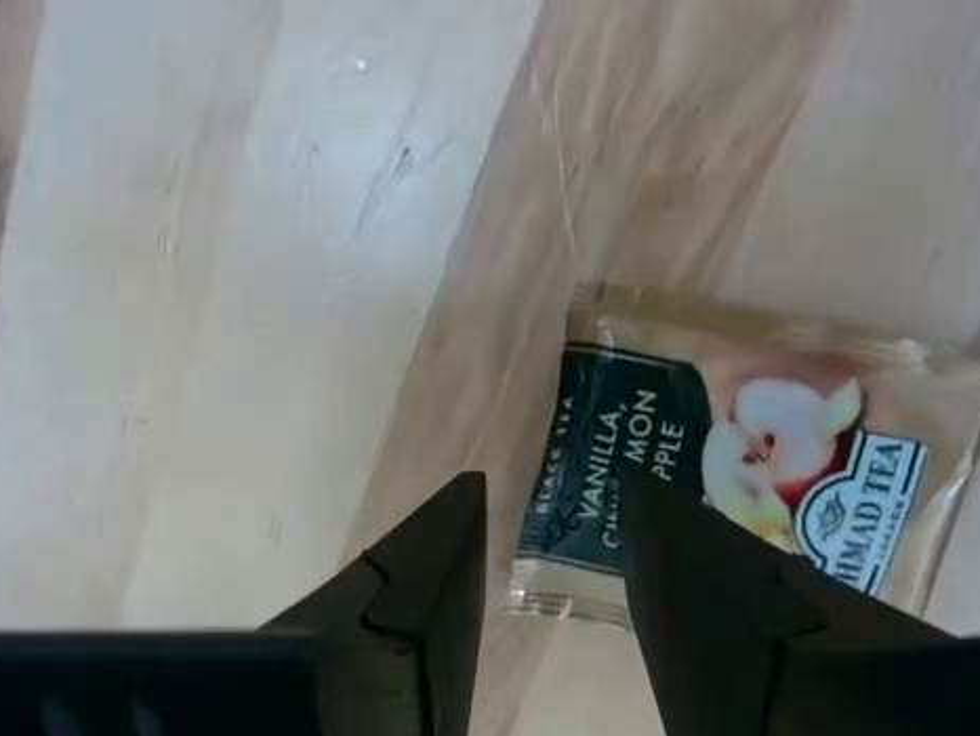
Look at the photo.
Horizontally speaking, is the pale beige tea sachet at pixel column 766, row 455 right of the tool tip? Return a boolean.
True
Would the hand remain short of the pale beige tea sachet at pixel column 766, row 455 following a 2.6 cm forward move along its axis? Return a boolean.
False
